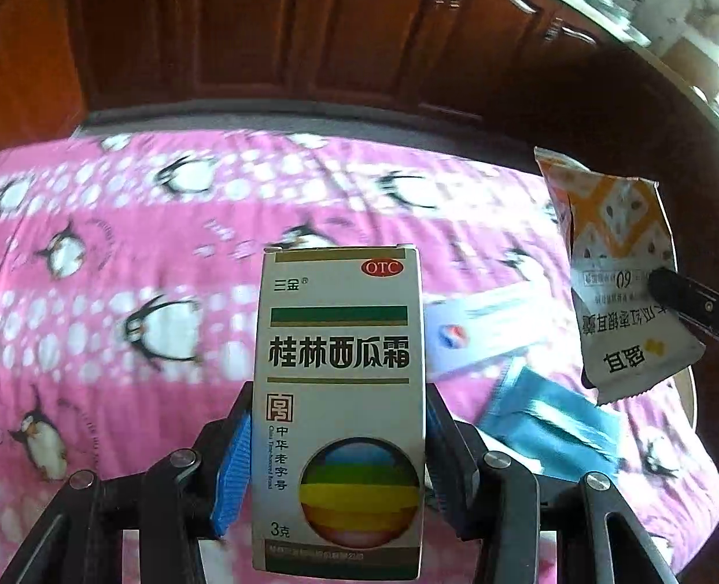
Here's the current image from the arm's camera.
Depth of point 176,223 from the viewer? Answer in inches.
Roughly 9.2 in.

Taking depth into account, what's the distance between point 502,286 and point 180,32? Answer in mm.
Roughly 1152 mm.

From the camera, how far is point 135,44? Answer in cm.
Roughly 75.6 cm.

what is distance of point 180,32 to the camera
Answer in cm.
Roughly 77.9 cm.

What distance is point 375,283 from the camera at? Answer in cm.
Roughly 10.6 cm.

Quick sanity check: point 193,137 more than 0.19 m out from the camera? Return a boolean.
True

